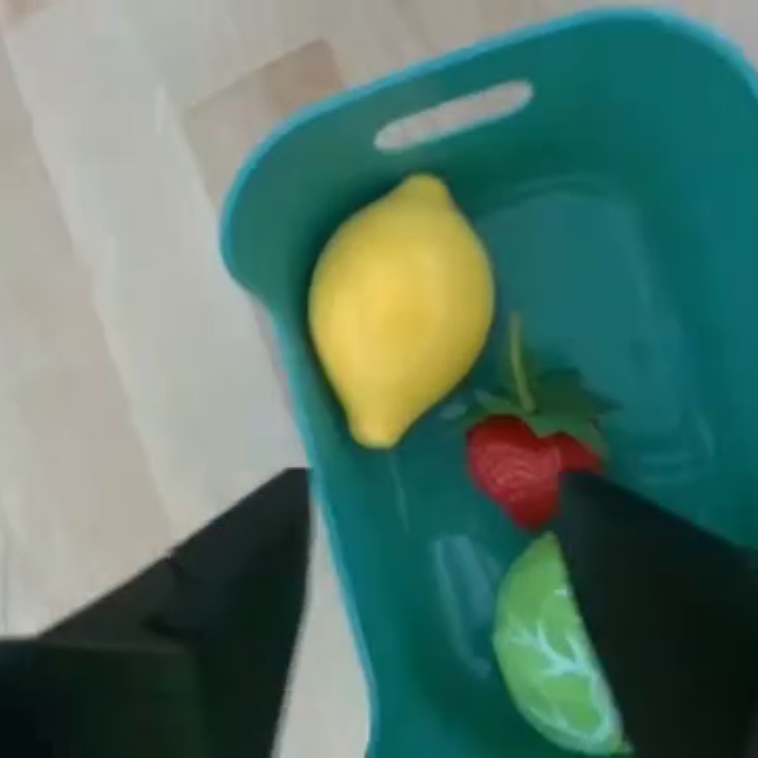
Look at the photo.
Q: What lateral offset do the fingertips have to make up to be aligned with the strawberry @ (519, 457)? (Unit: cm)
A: right 2.1
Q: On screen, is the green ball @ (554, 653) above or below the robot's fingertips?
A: Below.
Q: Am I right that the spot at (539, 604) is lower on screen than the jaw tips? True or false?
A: True.
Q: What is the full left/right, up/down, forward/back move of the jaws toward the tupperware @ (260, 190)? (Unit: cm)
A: left 3.4, up 4.5, forward 4.7
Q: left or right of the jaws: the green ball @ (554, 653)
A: right
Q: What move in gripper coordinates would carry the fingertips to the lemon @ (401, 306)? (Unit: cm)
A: left 0.5, up 2.1, forward 4.8
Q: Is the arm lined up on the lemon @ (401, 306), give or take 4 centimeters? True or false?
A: True.
